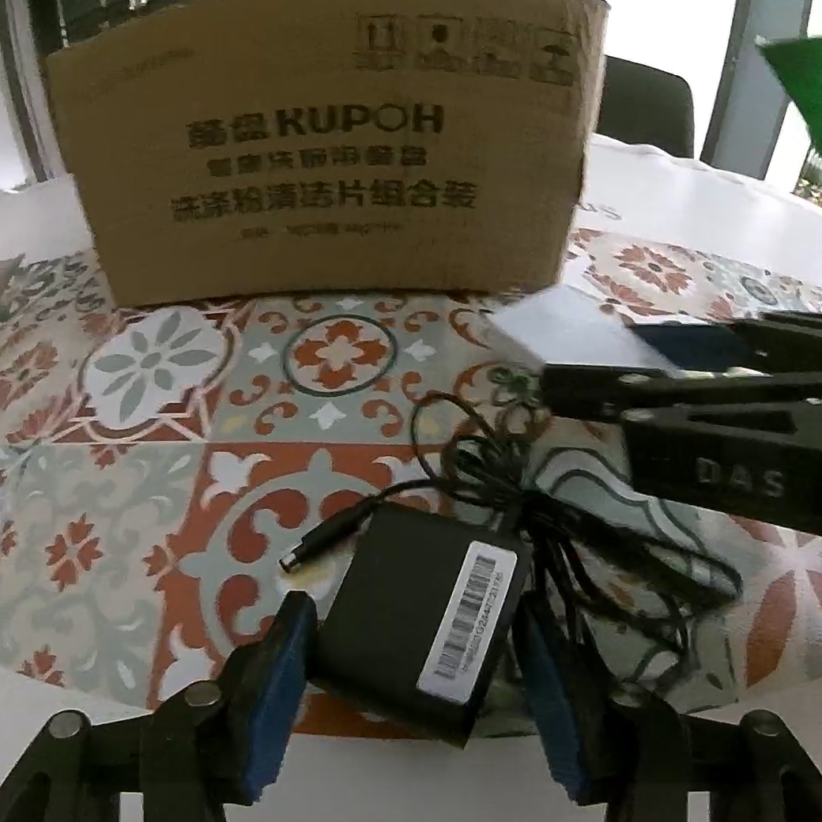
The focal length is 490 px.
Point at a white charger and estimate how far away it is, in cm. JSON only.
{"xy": [569, 329], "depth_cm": 17.6}
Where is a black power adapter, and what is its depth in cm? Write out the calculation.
Pixel: (423, 630)
Endpoints: (342, 581), (505, 648)
Span in pixels = sqrt((505 - 342)^2 + (648 - 581)^2) = 176 px
Actual span ≈ 4.1 cm
Distance = focal length * actual span / span in pixels = 490 * 4.1 / 176 = 11.4 cm
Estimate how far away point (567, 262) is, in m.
0.252
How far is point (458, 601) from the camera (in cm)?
10.8
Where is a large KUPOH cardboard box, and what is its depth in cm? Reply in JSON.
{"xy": [332, 156], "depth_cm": 16.1}
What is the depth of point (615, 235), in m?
0.279
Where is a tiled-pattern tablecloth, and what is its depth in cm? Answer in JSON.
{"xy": [103, 448], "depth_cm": 17.1}
